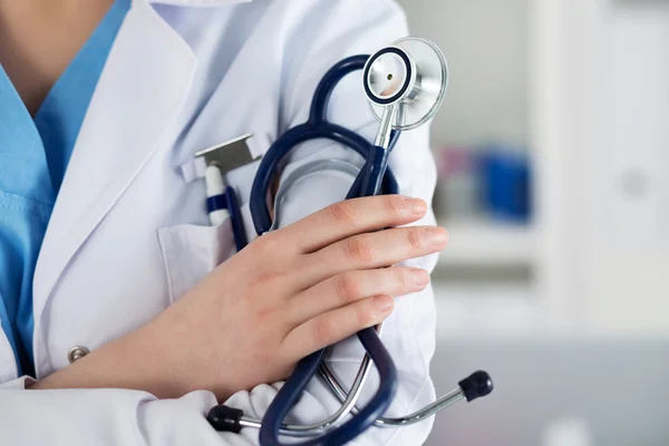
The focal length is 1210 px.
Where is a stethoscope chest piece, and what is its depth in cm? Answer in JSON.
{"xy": [407, 81], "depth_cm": 57.9}
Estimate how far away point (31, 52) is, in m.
0.745
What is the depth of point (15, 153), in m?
0.690
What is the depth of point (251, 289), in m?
0.614
